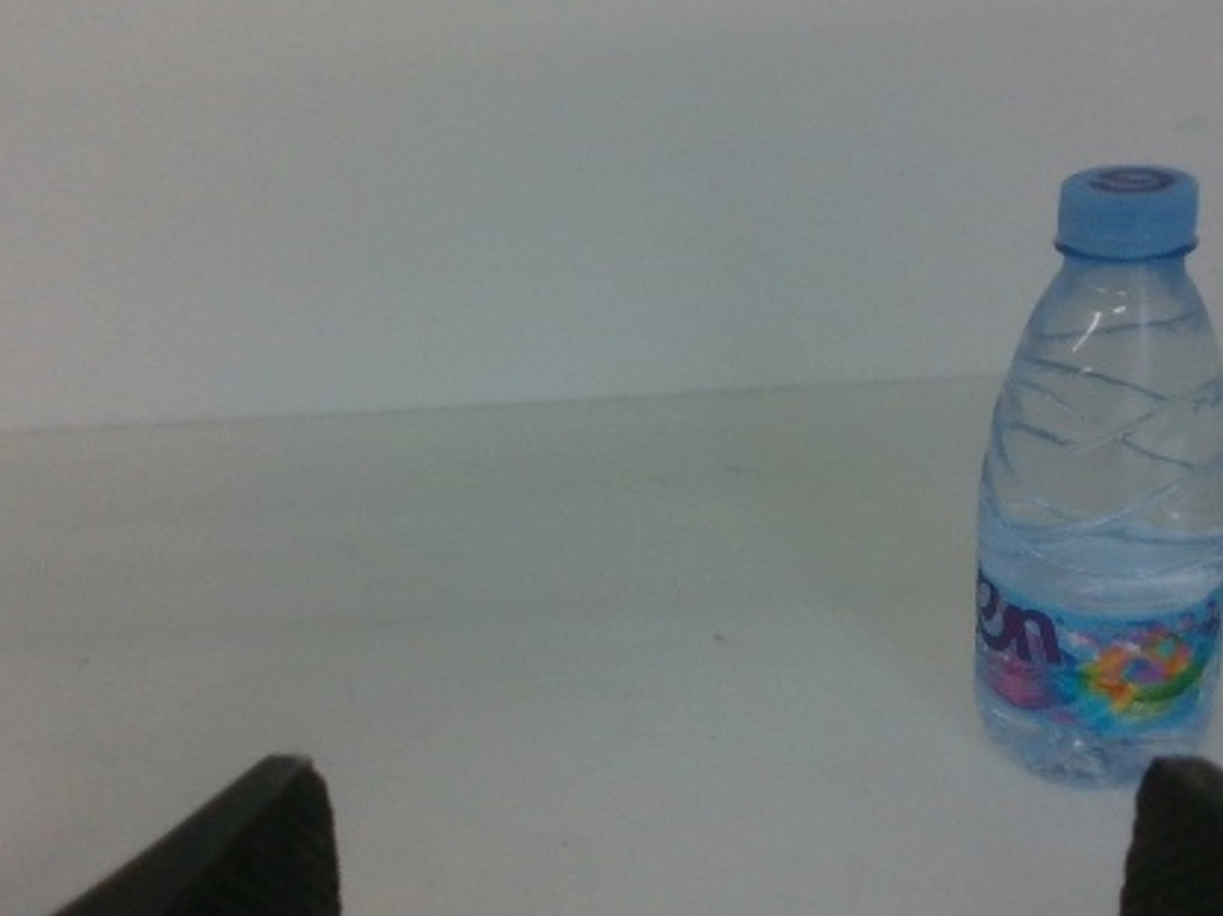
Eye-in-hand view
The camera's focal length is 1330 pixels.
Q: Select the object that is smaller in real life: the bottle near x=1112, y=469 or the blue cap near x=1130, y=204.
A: the blue cap
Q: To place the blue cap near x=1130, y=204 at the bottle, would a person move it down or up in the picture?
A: down
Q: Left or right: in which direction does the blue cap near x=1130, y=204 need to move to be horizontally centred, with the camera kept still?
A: left
